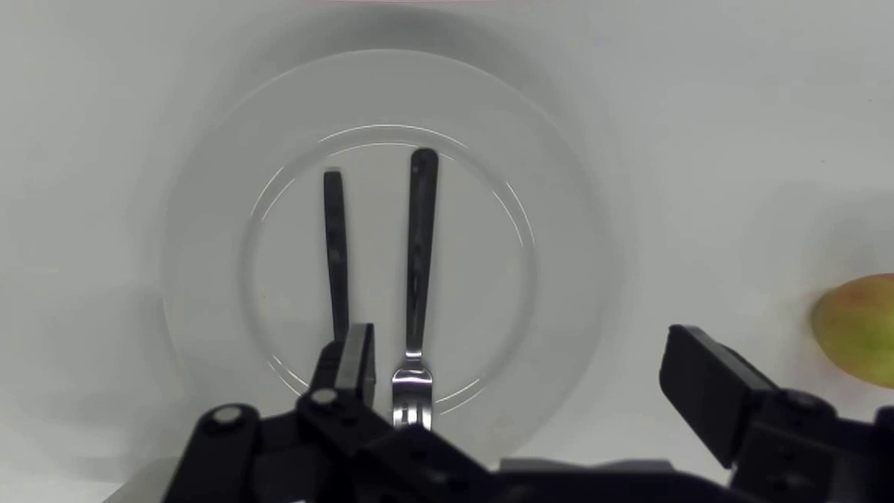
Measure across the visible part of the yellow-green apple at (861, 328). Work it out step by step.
Actual size ≈ 6.1 cm
Opposite edges: (861, 278), (861, 380)
Apparent size = 380 − 278 = 102 px
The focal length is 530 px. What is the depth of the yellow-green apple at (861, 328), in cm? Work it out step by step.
Distance from the camera = focal length × actual size ÷ apparent size = 530 × 6.1 ÷ 102 = 31.7 cm
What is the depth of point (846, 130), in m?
0.33
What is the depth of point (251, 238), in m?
0.31
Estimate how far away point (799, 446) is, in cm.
9.3
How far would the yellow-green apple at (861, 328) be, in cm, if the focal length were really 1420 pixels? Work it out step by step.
Distance from the camera = focal length × actual size ÷ apparent size = 1420 × 6.1 ÷ 102 = 84.9 cm
